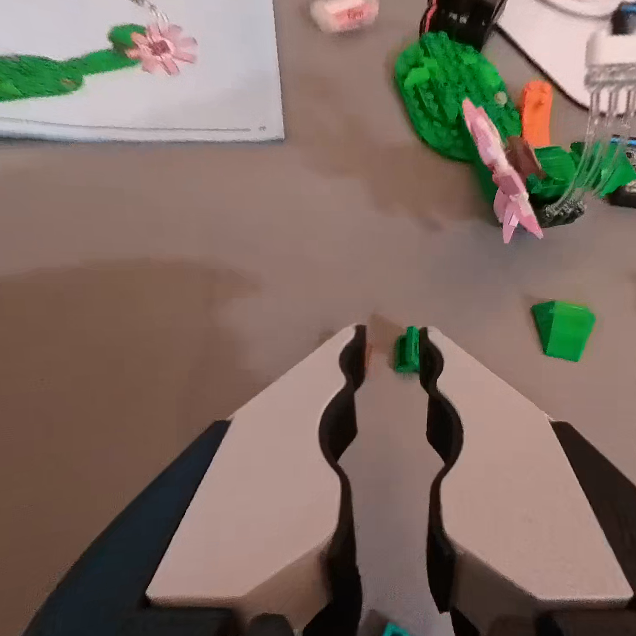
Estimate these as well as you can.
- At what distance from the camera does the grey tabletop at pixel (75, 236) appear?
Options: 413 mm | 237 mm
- 237 mm
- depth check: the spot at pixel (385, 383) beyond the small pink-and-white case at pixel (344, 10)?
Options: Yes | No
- No
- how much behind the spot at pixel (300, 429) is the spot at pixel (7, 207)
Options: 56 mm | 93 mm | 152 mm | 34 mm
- 152 mm
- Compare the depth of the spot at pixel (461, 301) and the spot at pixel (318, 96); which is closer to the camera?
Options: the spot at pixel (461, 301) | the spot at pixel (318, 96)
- the spot at pixel (461, 301)
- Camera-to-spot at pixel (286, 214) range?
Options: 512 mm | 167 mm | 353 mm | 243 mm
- 243 mm
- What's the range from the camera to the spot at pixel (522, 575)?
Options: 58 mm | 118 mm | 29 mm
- 58 mm
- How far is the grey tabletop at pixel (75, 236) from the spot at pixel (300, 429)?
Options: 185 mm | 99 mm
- 185 mm
